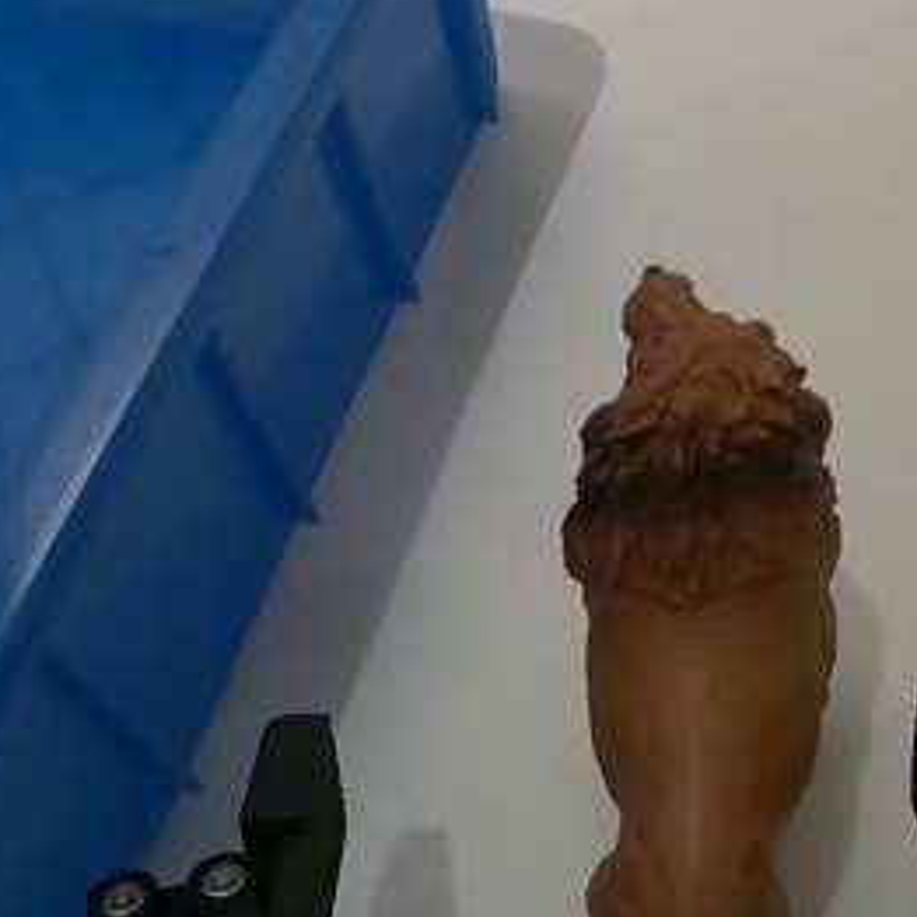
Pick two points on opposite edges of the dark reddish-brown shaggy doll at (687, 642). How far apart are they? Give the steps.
True size ≈ 3.1 cm
Endpoints: (587, 647), (839, 636)
Size in the image = √((839 − 587)² + (647 − 636)²) = 252 px
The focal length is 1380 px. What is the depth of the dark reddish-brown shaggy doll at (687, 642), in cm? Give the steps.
Distance from the camera = focal length × true size / size in the image = 1380 × 3.1 / 252 = 17.0 cm
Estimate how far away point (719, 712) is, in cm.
15.7
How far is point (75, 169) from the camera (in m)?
0.28
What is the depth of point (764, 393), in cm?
15.5
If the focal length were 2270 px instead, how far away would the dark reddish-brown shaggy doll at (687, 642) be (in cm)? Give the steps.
Distance from the camera = focal length × true size / size in the image = 2270 × 3.1 / 252 = 27.9 cm
